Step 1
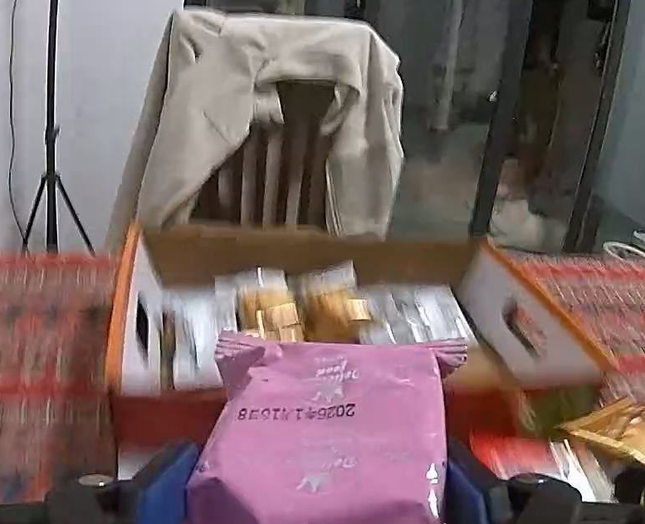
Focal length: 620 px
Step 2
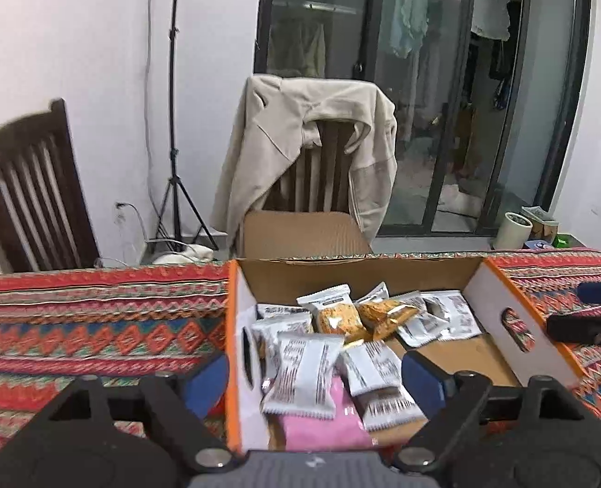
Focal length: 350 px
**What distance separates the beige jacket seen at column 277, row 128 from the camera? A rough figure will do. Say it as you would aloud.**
one thousand twenty-eight millimetres

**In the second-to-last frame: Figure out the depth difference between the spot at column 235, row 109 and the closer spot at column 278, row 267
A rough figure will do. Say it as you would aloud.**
six hundred sixty-one millimetres

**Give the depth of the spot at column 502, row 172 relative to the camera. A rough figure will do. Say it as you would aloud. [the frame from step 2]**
two thousand one hundred forty-four millimetres

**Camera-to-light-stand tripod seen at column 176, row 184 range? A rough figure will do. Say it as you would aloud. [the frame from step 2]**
one thousand five hundred seventy-nine millimetres

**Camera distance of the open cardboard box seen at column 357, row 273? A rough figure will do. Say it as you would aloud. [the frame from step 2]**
four hundred eight millimetres

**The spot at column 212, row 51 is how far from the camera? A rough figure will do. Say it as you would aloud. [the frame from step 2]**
one thousand three hundred eighty millimetres

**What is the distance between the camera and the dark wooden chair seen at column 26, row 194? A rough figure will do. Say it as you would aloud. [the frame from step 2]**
five hundred eighty millimetres

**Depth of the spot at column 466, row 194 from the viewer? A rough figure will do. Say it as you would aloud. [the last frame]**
two thousand five hundred twenty-one millimetres

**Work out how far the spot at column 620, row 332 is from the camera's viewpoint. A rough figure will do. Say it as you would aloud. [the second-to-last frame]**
five hundred ninety-three millimetres

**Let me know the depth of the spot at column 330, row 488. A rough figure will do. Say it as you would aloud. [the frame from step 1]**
one hundred eighteen millimetres

